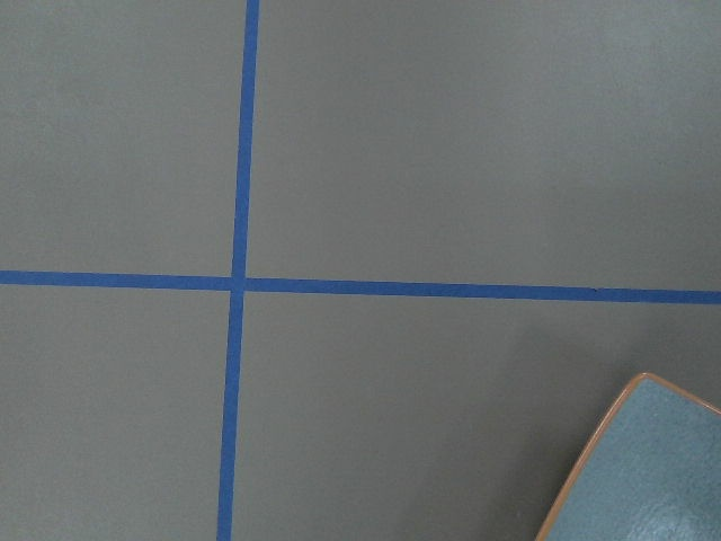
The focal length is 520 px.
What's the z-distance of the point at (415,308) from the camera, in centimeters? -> 39.0
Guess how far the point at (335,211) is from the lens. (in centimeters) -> 39.6
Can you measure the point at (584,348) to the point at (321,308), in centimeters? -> 19.8
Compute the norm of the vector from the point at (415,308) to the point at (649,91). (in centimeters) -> 25.6
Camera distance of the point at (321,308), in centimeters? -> 38.8
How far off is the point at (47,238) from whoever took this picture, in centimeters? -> 38.6
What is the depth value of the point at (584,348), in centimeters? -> 39.1
